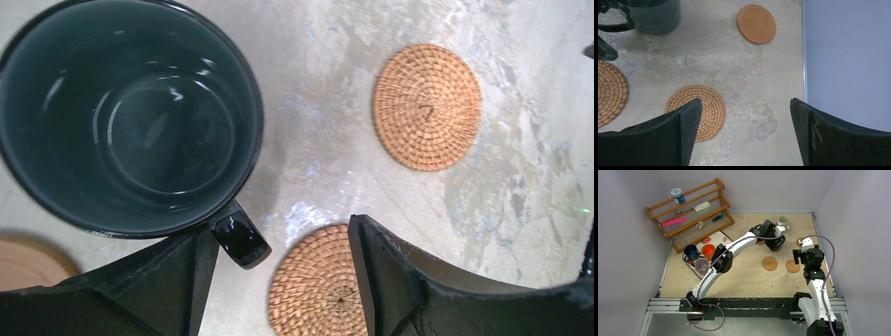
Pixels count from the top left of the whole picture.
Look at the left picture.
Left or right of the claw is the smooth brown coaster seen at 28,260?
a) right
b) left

b

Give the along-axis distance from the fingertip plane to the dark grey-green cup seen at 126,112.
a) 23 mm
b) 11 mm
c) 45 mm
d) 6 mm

c

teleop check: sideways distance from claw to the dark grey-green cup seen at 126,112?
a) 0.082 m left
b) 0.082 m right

a

